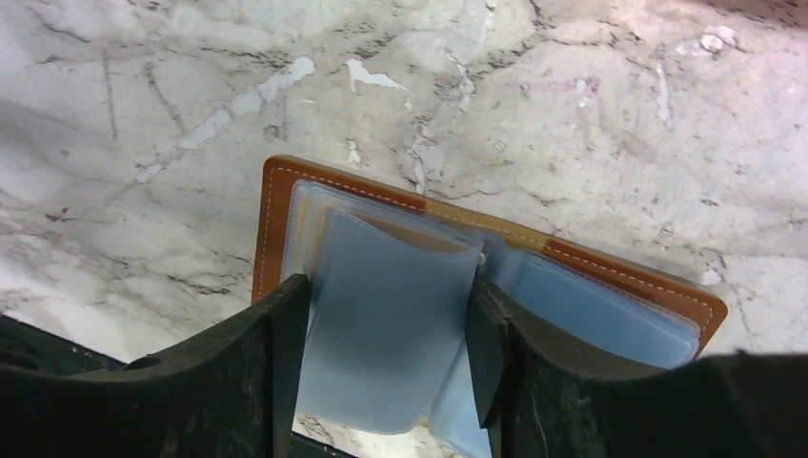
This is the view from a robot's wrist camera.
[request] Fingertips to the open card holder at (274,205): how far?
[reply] 5.2 cm
